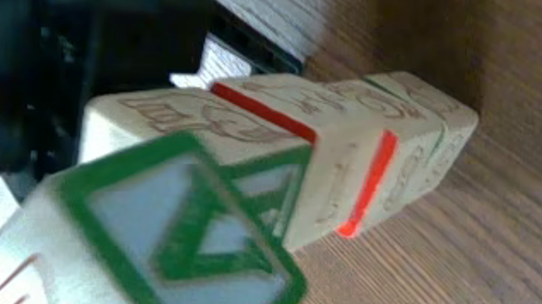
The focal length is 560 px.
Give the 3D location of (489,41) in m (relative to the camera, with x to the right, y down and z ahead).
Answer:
(0.066, -0.033, 0.172)

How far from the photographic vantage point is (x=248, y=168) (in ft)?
0.30

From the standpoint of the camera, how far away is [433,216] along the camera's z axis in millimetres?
190

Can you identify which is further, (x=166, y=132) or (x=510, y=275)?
(x=510, y=275)

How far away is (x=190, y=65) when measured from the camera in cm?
12.2

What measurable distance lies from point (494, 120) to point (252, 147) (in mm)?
107

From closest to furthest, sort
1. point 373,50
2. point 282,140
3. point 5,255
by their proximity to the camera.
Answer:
point 5,255
point 282,140
point 373,50

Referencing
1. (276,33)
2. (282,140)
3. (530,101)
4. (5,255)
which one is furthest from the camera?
(276,33)

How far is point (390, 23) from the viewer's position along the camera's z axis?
18.9cm

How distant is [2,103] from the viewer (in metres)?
0.12

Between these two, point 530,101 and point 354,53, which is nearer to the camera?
point 530,101

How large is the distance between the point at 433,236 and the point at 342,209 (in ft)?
0.24

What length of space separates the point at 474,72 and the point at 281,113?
3.59 inches

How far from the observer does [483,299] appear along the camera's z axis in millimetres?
185

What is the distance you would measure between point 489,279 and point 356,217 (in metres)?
0.07

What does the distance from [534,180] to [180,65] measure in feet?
0.38

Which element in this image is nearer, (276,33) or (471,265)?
(471,265)

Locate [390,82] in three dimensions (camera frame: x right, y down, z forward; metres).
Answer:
(0.036, -0.021, 0.169)

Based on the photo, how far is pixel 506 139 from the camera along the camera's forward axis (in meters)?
0.17

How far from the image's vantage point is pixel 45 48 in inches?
4.76

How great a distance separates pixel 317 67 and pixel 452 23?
5.1cm

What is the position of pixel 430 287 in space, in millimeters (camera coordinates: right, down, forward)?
(55, 47, 195)

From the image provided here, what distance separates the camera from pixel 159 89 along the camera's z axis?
0.12 metres
